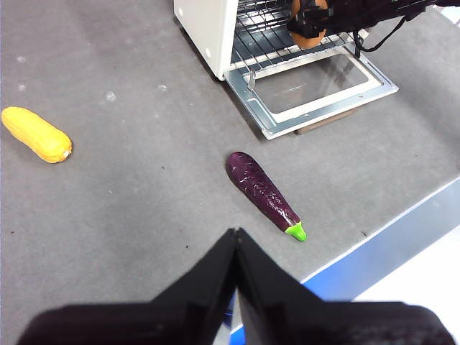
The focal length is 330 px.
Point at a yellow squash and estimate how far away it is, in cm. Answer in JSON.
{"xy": [48, 141], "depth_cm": 46.8}
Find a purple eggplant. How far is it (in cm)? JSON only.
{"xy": [246, 174], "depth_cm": 48.6}
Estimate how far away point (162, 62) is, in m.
0.628
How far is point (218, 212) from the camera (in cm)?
48.5
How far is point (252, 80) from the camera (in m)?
0.565
